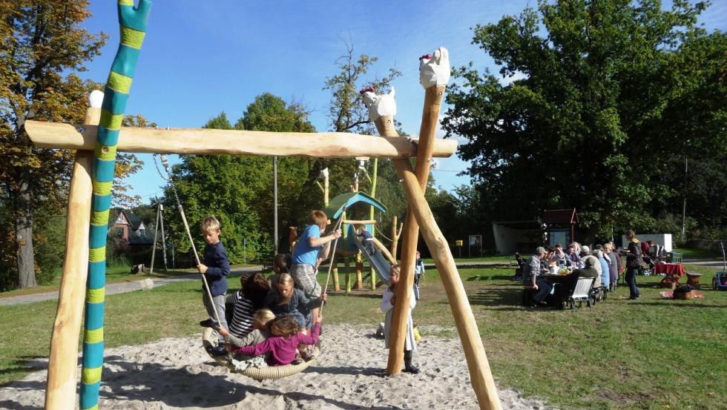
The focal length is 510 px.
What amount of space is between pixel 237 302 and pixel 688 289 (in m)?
10.4

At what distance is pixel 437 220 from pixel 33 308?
30066 mm

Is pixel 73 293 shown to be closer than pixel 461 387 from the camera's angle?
Yes

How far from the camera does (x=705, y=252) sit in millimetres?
31781

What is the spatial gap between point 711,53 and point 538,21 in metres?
7.22

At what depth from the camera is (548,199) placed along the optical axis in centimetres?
2305

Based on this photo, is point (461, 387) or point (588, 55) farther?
point (588, 55)

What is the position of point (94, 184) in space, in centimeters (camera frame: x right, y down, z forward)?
(-191, -14, 362)

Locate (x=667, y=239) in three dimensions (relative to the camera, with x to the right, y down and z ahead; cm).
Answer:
(1372, 157, 2306)

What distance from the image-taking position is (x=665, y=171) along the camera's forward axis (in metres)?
40.1

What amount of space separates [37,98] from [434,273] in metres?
16.3

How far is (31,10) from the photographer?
1958cm

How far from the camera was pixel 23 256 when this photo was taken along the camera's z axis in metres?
19.2

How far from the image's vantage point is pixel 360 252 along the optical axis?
1458cm

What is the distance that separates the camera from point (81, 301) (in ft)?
11.8

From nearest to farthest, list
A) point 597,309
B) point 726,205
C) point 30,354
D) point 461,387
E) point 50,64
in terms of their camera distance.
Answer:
point 461,387 < point 30,354 < point 597,309 < point 50,64 < point 726,205

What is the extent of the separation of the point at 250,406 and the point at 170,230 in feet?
105

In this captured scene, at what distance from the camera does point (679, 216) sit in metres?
41.7

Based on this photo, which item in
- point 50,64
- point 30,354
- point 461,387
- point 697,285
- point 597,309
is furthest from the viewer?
point 50,64

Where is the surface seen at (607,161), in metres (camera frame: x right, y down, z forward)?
(10.33, -1.85, 21.64)

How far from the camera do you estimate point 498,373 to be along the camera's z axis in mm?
5609

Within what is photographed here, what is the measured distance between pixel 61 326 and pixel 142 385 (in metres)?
2.07

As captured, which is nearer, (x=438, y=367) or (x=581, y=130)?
(x=438, y=367)
